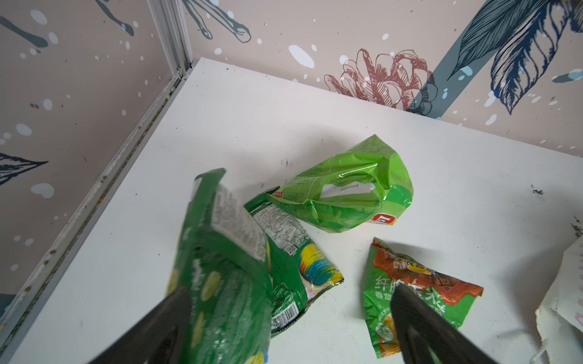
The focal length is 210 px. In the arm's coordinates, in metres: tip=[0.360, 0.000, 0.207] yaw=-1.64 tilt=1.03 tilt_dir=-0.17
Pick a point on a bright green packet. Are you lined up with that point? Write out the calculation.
Bright green packet: at (343, 191)
Spot straight below the gripper: (262, 308)
Gap right in the picture ≈ 0.076 m
Gap up in the picture ≈ 0.101 m
Picture right, in the arm's axes = (cos(yaw), sin(yaw)) = (cos(-1.64), sin(-1.64)) = (-0.069, -0.998)
Picture up, in the arm's axes = (-sin(yaw), cos(yaw)) = (0.998, -0.069)
Move = gap right × picture right + gap up × picture up = 0.076 × (-0.069, -0.998) + 0.101 × (0.998, -0.069) = (0.096, -0.083) m
Target = tip + move = (0.360, 0.000) + (0.096, -0.083) = (0.456, -0.083) m
Length of the move = √(0.096² + (-0.083)²) = 0.127 m
Lined up (within 0.02 m)? 0.127 ≥ 0.02, so no
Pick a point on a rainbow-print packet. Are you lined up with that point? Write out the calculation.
Rainbow-print packet: at (293, 261)
Spot straight below the gripper: (262, 308)
Gap right in the picture ≈ 0.032 m
Gap up in the picture ≈ 0.044 m
Picture right, in the arm's axes = (cos(yaw), sin(yaw)) = (cos(-1.64), sin(-1.64)) = (-0.069, -0.998)
Picture up, in the arm's axes = (-sin(yaw), cos(yaw)) = (0.998, -0.069)
Move = gap right × picture right + gap up × picture up = 0.032 × (-0.069, -0.998) + 0.044 × (0.998, -0.069) = (0.042, -0.035) m
Target = tip + move = (0.360, 0.000) + (0.042, -0.035) = (0.402, -0.035) m
Length of the move = √(0.042² + (-0.035)²) = 0.055 m
Lined up (within 0.02 m)? 0.055 ≥ 0.02, so no
